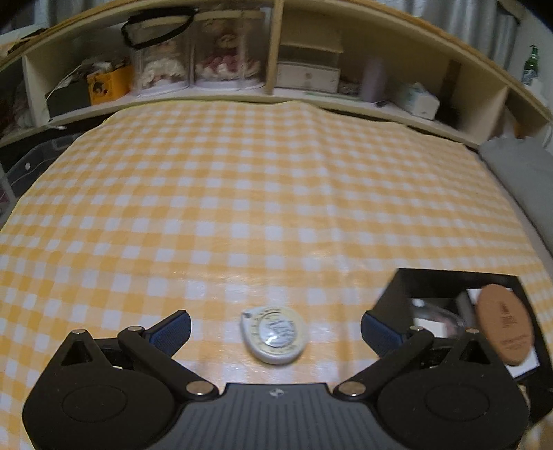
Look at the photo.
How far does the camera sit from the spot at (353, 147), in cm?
44.2 cm

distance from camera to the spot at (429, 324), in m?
0.182 m

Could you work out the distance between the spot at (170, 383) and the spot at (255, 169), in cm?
33.7 cm

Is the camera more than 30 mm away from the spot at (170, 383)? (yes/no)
Yes

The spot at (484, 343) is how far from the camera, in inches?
2.7 in

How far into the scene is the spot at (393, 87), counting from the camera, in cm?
64.0 cm

